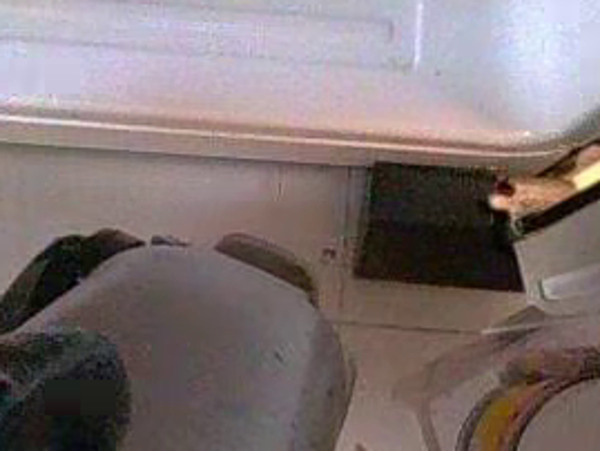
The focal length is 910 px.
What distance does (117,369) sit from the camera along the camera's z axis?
0.101 m

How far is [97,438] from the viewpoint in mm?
95

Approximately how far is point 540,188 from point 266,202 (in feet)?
0.534

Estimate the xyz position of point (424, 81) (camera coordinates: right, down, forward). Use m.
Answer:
(0.063, -0.072, 0.462)

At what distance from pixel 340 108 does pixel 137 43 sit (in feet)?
0.347

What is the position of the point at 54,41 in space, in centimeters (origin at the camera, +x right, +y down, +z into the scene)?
(-12.2, -9.1, 46.3)

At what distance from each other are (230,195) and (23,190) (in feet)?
0.404

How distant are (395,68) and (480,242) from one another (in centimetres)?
11.7

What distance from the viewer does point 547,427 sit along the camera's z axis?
350 millimetres

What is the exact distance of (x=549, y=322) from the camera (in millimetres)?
458

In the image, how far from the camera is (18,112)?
475mm

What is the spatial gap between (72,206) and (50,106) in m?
0.092

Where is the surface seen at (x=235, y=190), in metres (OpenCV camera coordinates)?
(-0.038, -0.020, 0.544)

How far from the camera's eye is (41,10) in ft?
1.513

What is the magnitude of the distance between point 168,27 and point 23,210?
0.160 meters

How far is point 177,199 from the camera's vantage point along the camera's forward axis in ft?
1.780

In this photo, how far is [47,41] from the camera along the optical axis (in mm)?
463

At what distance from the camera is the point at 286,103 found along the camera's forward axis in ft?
1.519
